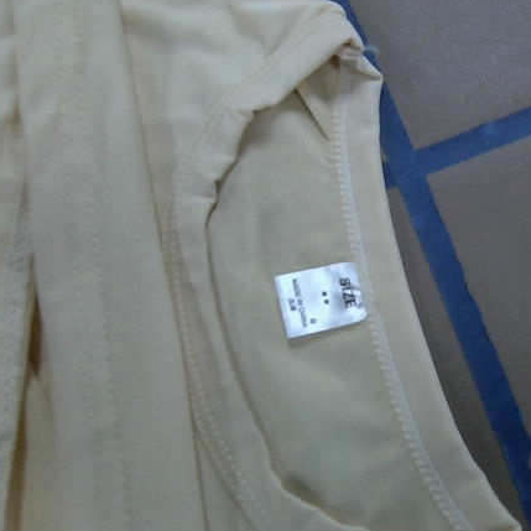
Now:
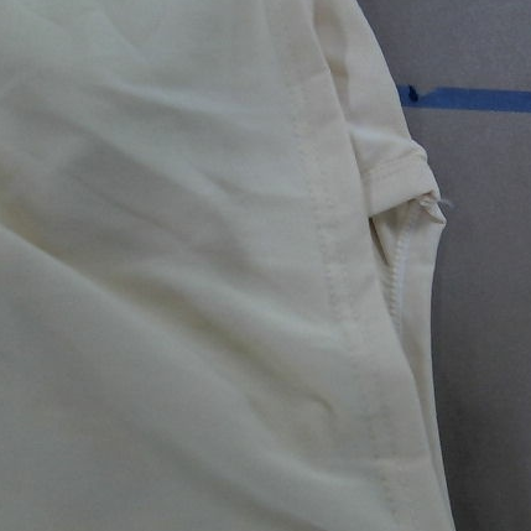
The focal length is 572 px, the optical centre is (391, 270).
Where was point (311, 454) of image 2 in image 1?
out of view
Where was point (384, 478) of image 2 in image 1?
out of view
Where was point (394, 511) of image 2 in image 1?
out of view
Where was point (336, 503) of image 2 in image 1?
out of view
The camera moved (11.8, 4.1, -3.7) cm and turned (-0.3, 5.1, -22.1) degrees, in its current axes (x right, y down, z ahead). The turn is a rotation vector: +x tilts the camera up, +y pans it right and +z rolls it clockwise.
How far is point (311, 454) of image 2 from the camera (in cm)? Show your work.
Match in image 1: out of view, so can't triangulate
Depth by eye ~ 20.4 cm
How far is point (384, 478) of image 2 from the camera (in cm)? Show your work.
Match in image 1: out of view, so can't triangulate
Depth by eye ~ 20.3 cm
